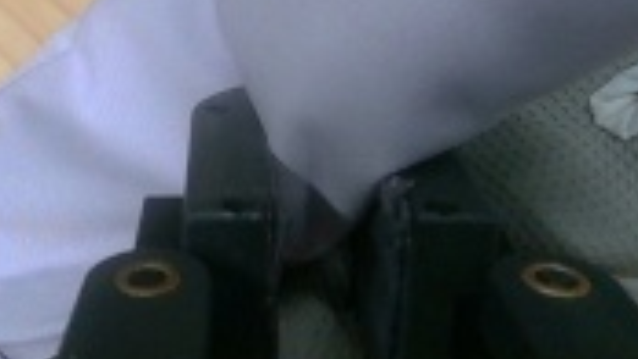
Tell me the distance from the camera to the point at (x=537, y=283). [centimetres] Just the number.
7.4

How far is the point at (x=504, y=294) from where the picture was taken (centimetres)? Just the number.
7.2

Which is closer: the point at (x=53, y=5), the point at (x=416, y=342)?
point at (x=416, y=342)

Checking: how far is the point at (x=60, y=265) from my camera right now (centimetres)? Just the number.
12.4

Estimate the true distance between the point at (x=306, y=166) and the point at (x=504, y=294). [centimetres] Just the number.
2.7

